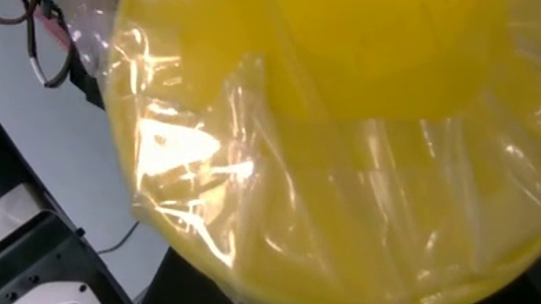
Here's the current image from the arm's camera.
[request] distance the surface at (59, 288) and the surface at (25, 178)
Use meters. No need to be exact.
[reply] 0.14 m.
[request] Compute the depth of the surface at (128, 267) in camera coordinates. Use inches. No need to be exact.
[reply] 52 in.
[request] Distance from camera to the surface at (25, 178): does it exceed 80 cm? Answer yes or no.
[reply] No.
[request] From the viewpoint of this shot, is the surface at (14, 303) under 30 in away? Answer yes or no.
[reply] Yes.
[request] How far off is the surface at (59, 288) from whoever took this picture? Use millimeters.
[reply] 461 mm.
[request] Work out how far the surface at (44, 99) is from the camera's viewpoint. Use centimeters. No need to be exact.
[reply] 167 cm.
